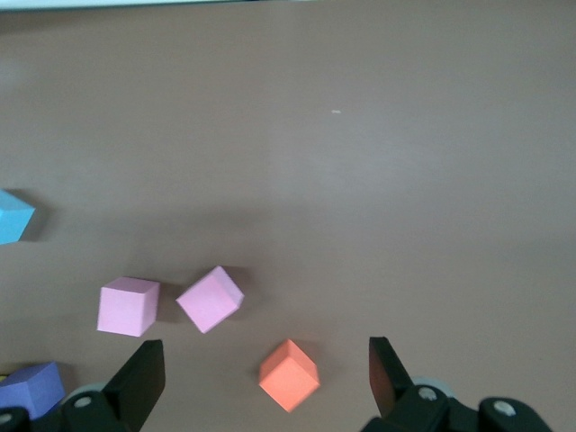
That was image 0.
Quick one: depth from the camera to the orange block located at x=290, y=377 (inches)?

19.2 in

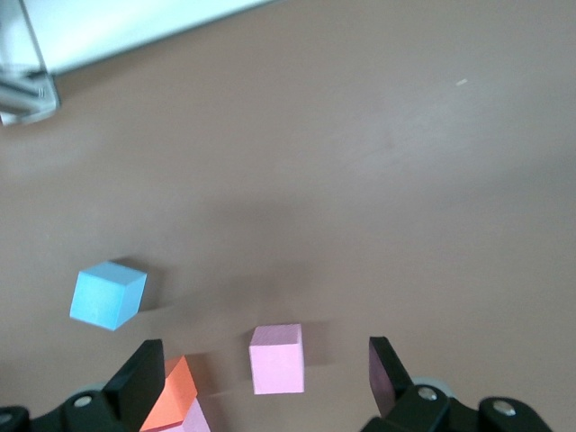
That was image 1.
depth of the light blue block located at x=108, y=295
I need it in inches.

16.7 in

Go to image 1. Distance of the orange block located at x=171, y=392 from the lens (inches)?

17.1 in

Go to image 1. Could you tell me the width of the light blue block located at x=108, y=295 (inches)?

3.3 in

